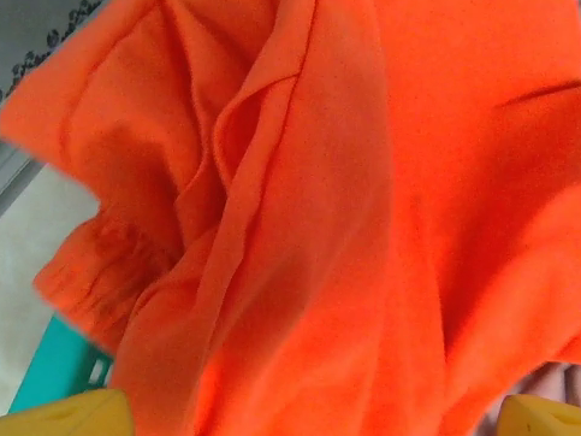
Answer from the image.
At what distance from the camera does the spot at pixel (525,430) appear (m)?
0.080 m.

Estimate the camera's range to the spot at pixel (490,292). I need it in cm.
20.4 cm.

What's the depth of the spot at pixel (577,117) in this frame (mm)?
224 mm.

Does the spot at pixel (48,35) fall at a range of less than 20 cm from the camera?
No.

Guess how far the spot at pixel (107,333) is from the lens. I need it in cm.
13.8 cm.

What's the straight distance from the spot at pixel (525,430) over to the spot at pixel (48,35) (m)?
0.349 m.

